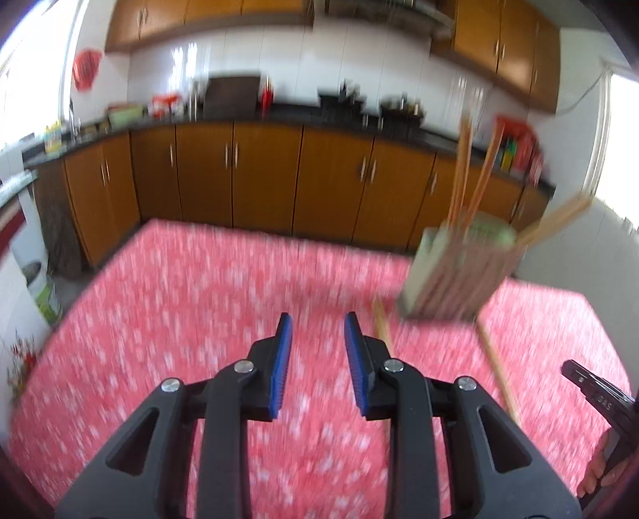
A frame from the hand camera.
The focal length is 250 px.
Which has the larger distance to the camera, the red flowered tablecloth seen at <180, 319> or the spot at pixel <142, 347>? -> red flowered tablecloth seen at <180, 319>
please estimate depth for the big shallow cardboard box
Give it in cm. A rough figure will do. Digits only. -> Not in view.
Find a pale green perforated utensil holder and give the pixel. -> <451, 276>
